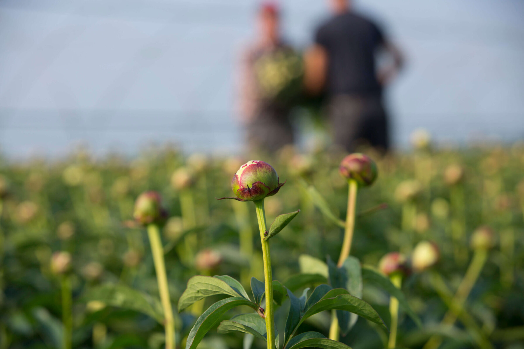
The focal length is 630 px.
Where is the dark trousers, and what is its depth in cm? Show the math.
Location: (358, 122)
Opposite edges: (328, 104), (389, 139)
Apparent size = sqrt((389 - 328)^2 + (139 - 104)^2) = 70 px
Physical size: about 45.3 cm
Distance from the camera = focal length * physical size / apparent size = 630 * 45.3 / 70 = 407.7 cm
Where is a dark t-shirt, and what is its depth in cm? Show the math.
Location: (350, 55)
Opposite edges: (344, 13), (358, 94)
Apparent size = sqrt((358 - 344)^2 + (94 - 13)^2) = 82 px
Physical size: about 53.6 cm
Distance from the camera = focal length * physical size / apparent size = 630 * 53.6 / 82 = 411.8 cm
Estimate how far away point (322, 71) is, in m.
4.275
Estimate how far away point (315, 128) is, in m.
5.325
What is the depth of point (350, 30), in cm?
404.3
